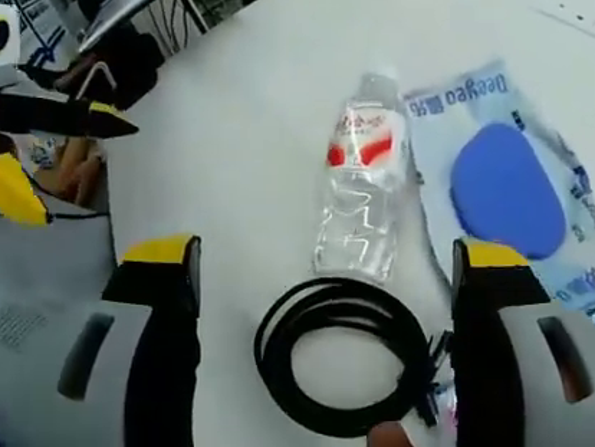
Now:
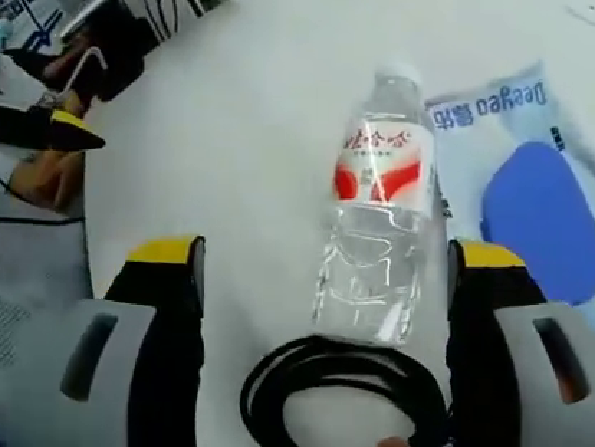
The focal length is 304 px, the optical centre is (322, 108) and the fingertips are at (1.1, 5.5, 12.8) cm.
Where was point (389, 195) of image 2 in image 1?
[368, 160]
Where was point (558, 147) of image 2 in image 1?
[519, 127]
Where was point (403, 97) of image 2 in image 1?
[382, 91]
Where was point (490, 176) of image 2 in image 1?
[457, 152]
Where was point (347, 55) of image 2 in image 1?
[338, 61]
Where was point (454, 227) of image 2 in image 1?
[427, 194]
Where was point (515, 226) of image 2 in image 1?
[481, 193]
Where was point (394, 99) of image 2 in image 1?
[375, 94]
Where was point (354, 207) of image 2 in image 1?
[342, 172]
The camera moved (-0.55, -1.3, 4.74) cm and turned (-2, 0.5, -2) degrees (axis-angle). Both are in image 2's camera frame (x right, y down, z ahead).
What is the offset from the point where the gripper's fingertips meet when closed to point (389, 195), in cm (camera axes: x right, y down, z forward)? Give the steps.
In image 1: (368, 160)
Lens distortion: small
Corrected for the turn = (368, 160) rotated by (2, -0.5, 2) degrees = (363, 151)
Shift in y = 151 - 195 = -44 px
Pixels from centre = 151 - 108 = 43 px
Depth = (focal length × move down - pixels from centre × move ahead) / shift = (304 × (-1.3) - 43 × 4.74) / (-44) = (-395.2 - 203.82) / (-44) = -599.02 / (-44) = 13.6 cm
Right of the camera ≈ 3.2 cm
Down from the camera ≈ 4.1 cm
From the fingertips = (right, down, depth) - fingertips = (3.2, 4.1, 13.6) - (1.1, 5.5, 12.8) = (2.1, -1.4, 0.8) cm
Between the fingers? maybe
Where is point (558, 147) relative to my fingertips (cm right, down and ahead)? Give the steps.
In image 1: (519, 127)
Lens distortion: too large to triangulate
Depth by eye ≈ 16.2 cm
Right of the camera ≈ 16.3 cm
Down from the camera ≈ 2.7 cm
From the fingertips = (right, down, depth) - fingertips = (16.3, 2.7, 16.2) - (1.1, 5.5, 12.8) = (15.2, -2.8, 3.4) cm
Between the fingers? no
